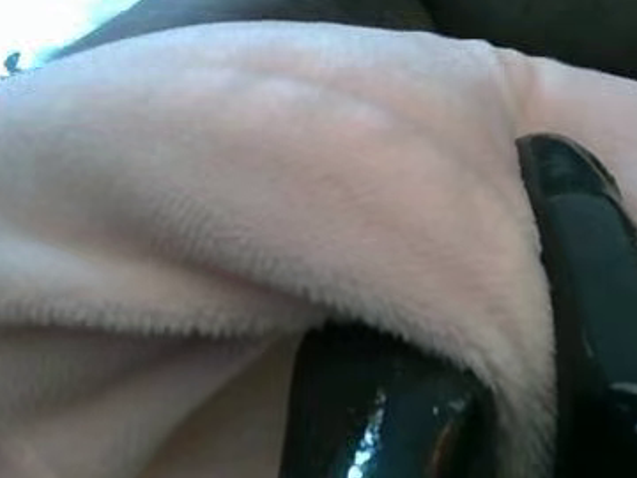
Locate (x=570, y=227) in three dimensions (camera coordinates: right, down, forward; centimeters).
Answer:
(2.3, -0.1, 6.5)

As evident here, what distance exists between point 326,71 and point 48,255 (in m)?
0.031

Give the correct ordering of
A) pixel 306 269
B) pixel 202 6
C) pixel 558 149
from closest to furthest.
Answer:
pixel 306 269 < pixel 558 149 < pixel 202 6

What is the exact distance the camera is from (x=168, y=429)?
0.074 metres

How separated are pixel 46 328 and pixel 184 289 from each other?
1.6 cm

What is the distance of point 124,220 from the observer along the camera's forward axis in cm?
6.3

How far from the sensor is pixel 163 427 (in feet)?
0.242

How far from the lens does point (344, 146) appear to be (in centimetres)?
6.0

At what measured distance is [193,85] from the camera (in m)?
0.068

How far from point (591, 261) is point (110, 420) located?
50mm

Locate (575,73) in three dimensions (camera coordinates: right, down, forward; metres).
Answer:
(0.042, -0.027, 0.111)

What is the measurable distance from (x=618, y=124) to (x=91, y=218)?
7.5 centimetres

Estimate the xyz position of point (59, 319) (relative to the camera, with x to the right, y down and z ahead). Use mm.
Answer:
(-23, 7, 66)

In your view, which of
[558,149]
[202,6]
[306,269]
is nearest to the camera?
[306,269]

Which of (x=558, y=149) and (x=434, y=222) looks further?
(x=558, y=149)

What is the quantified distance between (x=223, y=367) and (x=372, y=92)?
29 mm

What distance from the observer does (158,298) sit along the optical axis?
0.063m

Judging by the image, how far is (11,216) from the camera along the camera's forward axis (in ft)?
0.231

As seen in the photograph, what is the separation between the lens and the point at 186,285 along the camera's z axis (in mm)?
62

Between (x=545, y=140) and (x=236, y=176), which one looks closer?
(x=236, y=176)

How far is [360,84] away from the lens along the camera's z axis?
67mm

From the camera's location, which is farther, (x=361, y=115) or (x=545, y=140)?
(x=545, y=140)
